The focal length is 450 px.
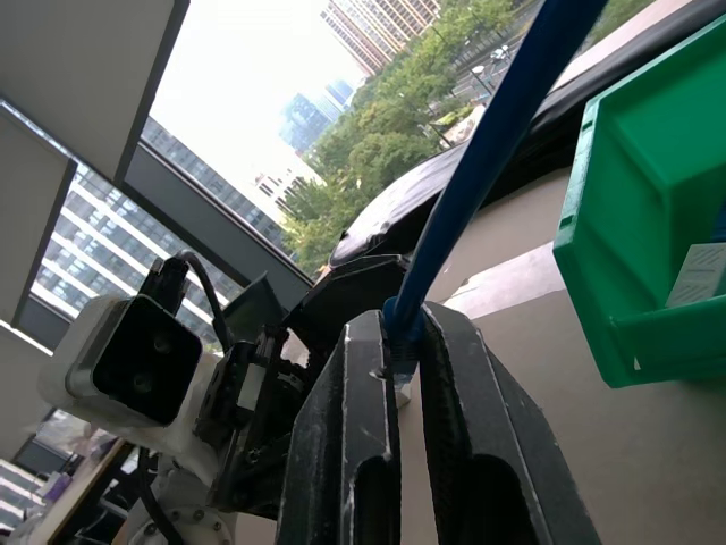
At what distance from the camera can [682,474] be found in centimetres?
17.5

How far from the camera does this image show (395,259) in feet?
0.571

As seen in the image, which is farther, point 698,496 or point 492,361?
point 698,496

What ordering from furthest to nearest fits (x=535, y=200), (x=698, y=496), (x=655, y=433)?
(x=535, y=200) > (x=655, y=433) > (x=698, y=496)

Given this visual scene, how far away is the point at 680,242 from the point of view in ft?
0.806

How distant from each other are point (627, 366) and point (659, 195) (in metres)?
0.136

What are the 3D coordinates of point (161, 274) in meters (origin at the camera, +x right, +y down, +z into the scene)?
(-0.092, 0.001, 0.210)

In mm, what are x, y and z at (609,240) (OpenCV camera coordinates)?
(121, -15, 212)

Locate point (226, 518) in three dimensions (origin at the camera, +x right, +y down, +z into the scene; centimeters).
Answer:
(-7.2, 13.7, 24.7)

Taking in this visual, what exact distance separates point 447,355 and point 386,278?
10.6 cm

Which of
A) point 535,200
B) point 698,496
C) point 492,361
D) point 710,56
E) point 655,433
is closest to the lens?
point 492,361

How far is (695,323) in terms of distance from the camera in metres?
0.171

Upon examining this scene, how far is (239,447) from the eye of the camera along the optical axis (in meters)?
0.170

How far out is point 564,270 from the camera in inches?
7.77

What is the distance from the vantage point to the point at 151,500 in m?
0.226

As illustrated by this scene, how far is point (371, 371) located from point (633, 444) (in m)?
0.185

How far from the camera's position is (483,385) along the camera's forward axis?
0.067m

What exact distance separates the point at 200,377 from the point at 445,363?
0.156m

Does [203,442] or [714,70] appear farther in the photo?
[714,70]

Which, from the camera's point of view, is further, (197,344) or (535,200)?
(535,200)

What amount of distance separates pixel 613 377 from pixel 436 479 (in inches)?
6.12

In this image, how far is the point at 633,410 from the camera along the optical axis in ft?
0.683
